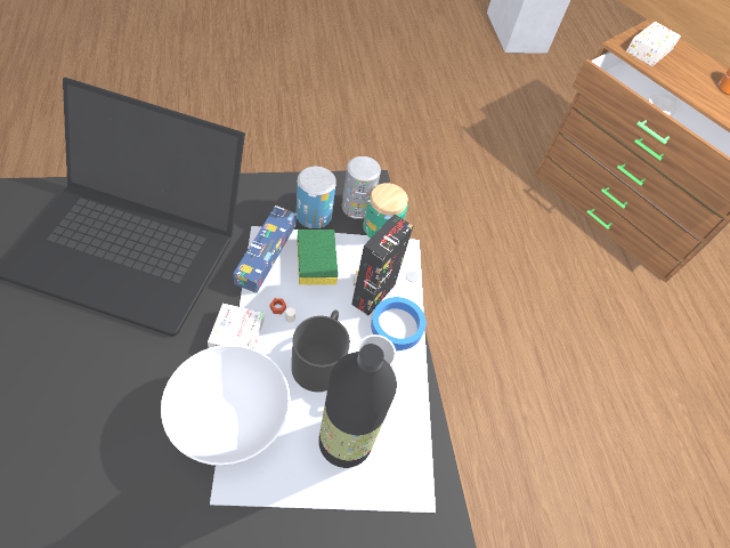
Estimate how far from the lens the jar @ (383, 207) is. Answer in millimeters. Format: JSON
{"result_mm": 1097}
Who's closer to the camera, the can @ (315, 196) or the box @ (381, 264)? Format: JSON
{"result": "box"}
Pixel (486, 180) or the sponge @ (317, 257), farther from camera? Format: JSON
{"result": "pixel (486, 180)"}
